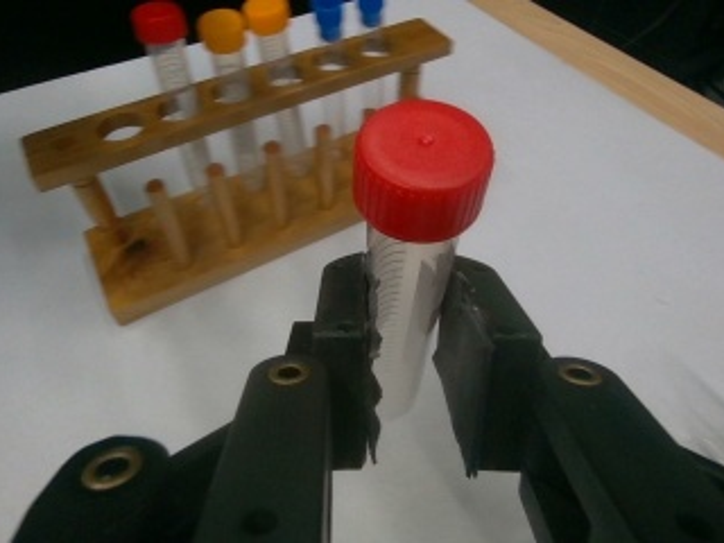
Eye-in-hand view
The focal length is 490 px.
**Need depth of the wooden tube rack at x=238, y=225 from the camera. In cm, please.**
It's roughly 27.6 centimeters from the lens.

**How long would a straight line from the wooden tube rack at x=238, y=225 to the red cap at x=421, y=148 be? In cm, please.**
Best guess: 23.1 centimeters.

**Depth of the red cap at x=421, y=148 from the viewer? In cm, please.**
Approximately 5.7 centimeters.

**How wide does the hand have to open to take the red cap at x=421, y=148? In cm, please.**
Something like 1.6 centimeters.

